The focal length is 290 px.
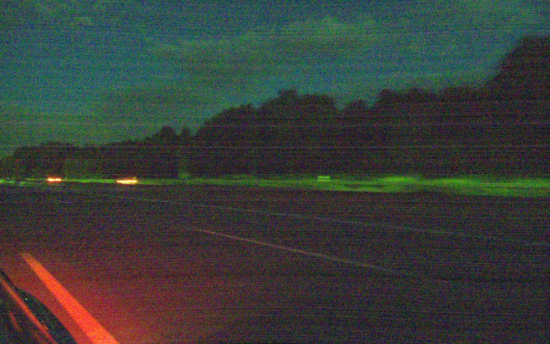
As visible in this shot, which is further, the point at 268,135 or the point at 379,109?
the point at 268,135

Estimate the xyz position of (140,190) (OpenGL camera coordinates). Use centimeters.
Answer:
(-980, -141, -2150)

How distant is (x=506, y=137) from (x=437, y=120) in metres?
12.8

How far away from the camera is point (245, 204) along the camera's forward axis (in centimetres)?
1346

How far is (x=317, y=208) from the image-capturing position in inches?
427

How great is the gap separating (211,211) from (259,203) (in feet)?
7.77

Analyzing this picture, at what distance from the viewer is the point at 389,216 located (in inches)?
355

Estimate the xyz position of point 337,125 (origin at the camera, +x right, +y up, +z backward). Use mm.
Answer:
(14838, 9909, -64080)

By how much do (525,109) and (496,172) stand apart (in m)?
22.1

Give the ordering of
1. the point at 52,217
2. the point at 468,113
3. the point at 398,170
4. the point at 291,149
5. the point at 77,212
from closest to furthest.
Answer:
the point at 52,217 → the point at 77,212 → the point at 398,170 → the point at 468,113 → the point at 291,149

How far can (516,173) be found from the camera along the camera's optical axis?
2541 cm

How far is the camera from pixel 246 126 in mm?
74886

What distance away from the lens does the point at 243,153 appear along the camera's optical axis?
232 ft

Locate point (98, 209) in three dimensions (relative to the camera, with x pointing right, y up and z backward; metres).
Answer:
(-7.91, -1.70, -13.12)

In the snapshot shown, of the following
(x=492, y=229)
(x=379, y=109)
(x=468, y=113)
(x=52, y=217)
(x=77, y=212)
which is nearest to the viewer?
(x=492, y=229)

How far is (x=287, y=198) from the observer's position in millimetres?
12031

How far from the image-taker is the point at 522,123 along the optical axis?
3418 centimetres

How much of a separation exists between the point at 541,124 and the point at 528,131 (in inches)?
52.2

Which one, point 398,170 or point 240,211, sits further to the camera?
point 398,170

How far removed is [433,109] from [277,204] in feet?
139

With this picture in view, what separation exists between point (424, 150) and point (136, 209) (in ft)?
92.2

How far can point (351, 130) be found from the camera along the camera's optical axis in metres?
63.6

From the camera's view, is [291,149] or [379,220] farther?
[291,149]
